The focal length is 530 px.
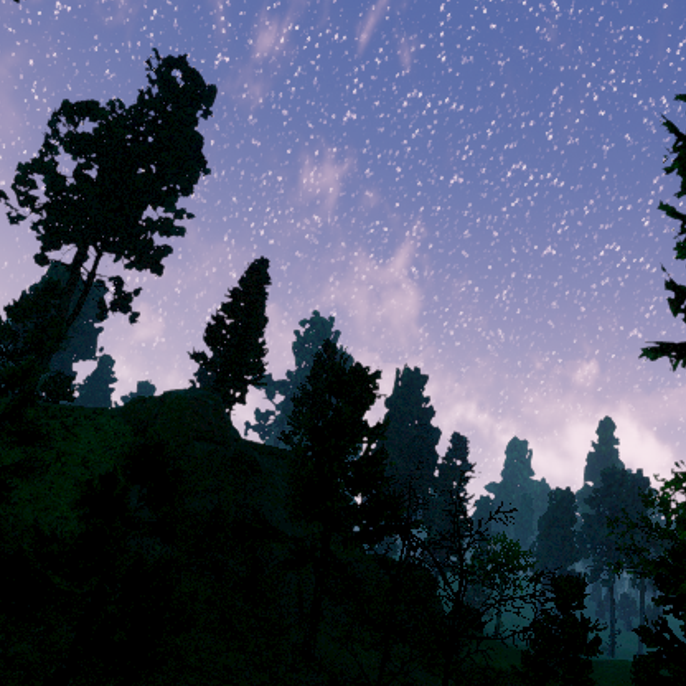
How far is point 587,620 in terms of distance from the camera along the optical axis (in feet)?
53.9

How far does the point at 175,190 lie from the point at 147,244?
398 inches

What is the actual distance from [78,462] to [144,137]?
138 feet

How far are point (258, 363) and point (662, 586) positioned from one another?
147 feet

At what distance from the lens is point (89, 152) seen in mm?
55543

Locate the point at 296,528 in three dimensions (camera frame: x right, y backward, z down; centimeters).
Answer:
(-280, -3210, 1150)

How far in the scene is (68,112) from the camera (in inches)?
2044

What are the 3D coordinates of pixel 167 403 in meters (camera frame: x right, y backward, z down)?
(-10.79, -34.52, 3.97)

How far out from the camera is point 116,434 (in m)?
33.4

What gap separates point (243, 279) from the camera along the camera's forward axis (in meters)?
47.9

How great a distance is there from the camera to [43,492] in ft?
93.0

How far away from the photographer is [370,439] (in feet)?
70.6

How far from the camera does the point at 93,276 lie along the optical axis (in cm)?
5569

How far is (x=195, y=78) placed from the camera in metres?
65.2

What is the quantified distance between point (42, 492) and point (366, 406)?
721 inches

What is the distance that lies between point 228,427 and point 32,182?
98.3 feet

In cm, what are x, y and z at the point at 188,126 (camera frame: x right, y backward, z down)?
(-1558, -5969, -2215)
